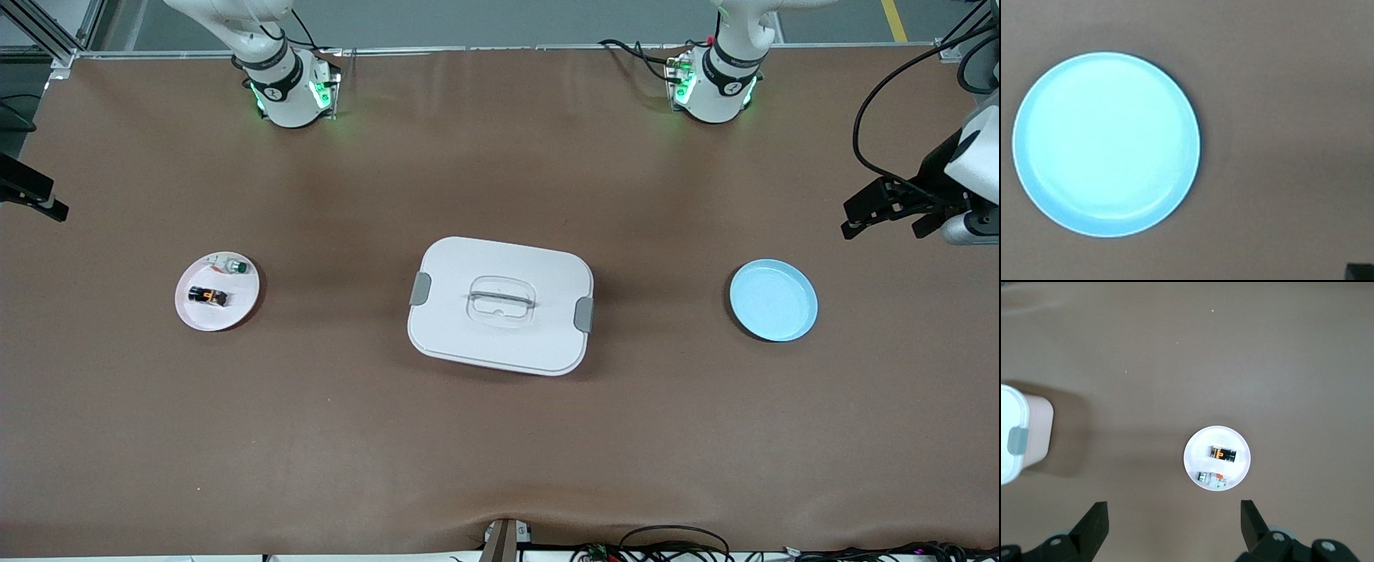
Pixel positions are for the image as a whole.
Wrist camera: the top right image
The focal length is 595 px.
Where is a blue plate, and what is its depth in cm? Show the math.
Position in the image: (1107, 143)
Edge pixels: (1012, 144), (1200, 144)
Size in the image = 1200 - 1012 = 188 px
Real size ≈ 18.7 cm
Distance from the camera = focal length · real size / size in the image = 595 · 18.7 / 188 = 59.2 cm
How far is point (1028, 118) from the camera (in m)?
0.592
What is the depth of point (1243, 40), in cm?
59.8
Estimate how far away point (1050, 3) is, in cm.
59.4
